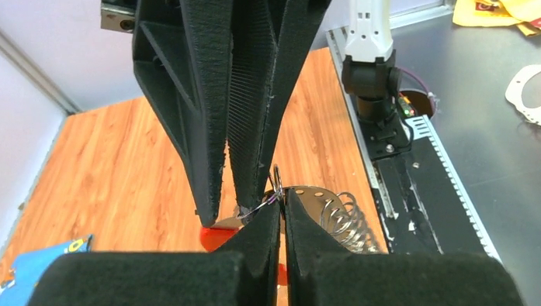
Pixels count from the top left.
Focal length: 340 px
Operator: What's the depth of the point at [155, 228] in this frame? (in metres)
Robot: around 0.600 metres
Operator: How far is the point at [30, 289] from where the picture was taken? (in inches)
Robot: around 22.5 inches
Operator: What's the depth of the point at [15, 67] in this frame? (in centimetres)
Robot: around 81.7 centimetres
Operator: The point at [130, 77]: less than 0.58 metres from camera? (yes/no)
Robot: no
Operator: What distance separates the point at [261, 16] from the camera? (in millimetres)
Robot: around 117 millimetres
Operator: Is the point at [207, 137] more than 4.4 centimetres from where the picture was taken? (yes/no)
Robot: yes
